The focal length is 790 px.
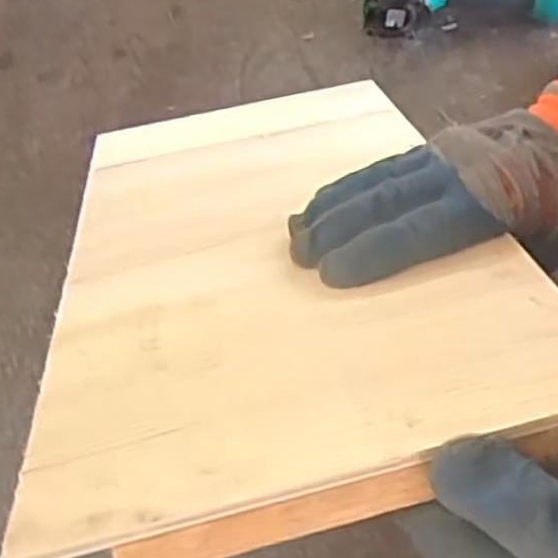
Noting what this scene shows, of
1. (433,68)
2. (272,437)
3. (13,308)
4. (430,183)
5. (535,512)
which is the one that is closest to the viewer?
(535,512)

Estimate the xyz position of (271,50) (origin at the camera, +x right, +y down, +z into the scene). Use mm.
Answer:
(-6, -202, 696)

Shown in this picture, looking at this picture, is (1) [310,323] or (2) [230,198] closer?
(1) [310,323]

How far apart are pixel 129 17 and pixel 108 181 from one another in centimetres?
25.4

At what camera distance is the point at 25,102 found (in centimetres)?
70.6

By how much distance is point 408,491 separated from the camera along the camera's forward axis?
0.284m

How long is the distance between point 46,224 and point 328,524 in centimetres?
43.5

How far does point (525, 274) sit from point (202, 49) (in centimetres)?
45.7

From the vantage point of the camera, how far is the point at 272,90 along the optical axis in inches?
26.74

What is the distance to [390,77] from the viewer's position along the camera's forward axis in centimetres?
69.4

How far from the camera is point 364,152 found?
0.534 m

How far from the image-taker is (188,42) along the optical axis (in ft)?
2.373

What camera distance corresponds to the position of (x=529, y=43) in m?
0.701

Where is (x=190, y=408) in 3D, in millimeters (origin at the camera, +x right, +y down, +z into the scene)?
(-35, 52, 324)

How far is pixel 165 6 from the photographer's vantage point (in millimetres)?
747

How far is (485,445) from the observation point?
10.59 inches

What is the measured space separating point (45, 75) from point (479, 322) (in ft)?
1.725

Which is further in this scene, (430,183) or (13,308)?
(13,308)

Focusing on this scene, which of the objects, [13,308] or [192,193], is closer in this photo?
[192,193]

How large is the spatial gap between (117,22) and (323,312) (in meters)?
0.478

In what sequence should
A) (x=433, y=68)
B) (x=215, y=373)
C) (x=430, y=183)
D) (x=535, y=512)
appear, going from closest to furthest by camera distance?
(x=535, y=512) → (x=215, y=373) → (x=430, y=183) → (x=433, y=68)

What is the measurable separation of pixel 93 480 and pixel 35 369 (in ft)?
1.016

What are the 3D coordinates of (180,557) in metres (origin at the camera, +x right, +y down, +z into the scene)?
(-0.034, 0.096, 0.281)
